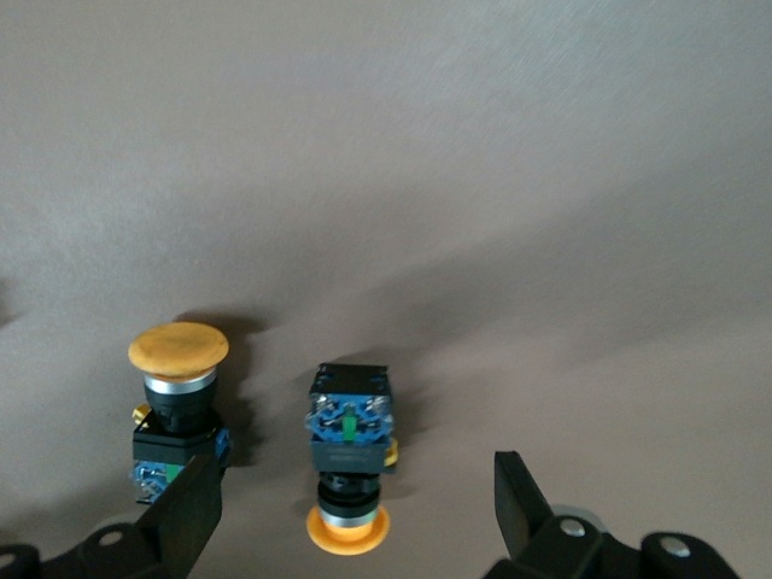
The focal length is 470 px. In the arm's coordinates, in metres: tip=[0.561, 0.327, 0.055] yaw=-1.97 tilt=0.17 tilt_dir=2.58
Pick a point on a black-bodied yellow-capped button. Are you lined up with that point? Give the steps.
Black-bodied yellow-capped button: at (349, 463)
Where the gripper would land: (364, 411)
Error right in the picture ≈ -0.007 m
Error up in the picture ≈ -0.025 m
Picture right, in the arm's axes = (cos(yaw), sin(yaw)) = (cos(-1.97), sin(-1.97)) = (-0.389, -0.921)
Picture up, in the arm's axes = (-sin(yaw), cos(yaw)) = (0.921, -0.389)
Move = error right · picture right + error up · picture up = -0.007 · (-0.389, -0.921) + (-0.025) · (0.921, -0.389) = (-0.020, 0.016) m
New position = tip + move = (0.561, 0.327) + (-0.020, 0.016) = (0.541, 0.343) m
Distance to move = √((-0.020)² + 0.016²) = 0.026 m
Lined up (within 0.02 m)? 0.026 ≥ 0.02, so no
